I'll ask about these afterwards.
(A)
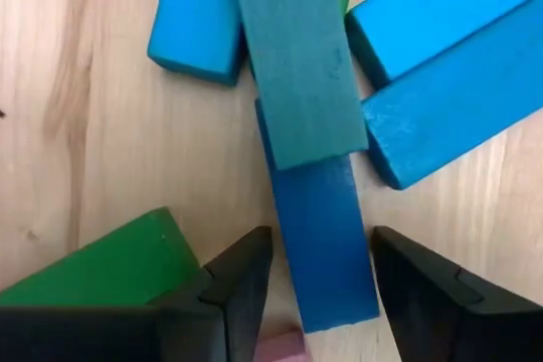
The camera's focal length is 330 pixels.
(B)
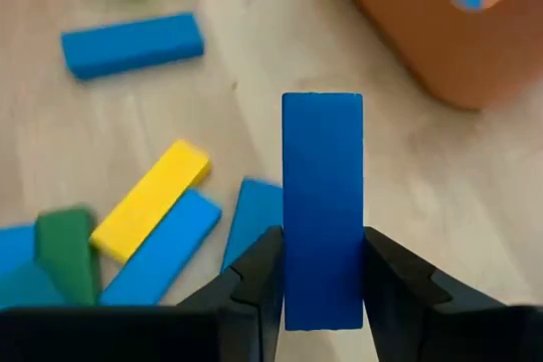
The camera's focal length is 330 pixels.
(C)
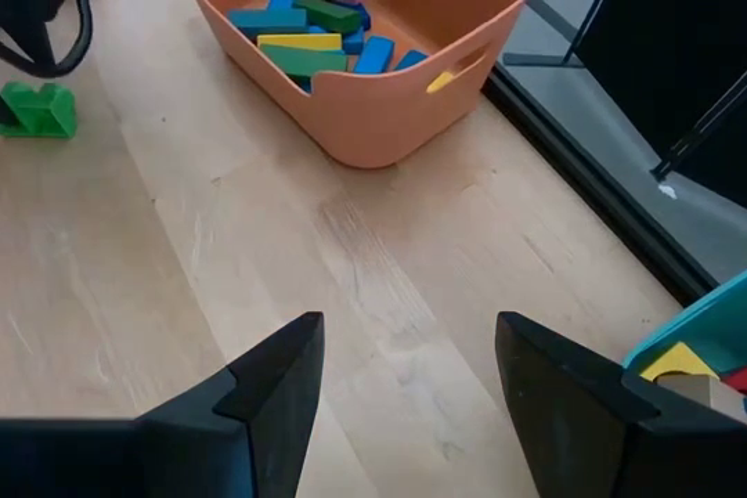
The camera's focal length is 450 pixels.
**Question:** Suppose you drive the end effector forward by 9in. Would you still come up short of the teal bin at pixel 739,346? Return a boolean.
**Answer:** False

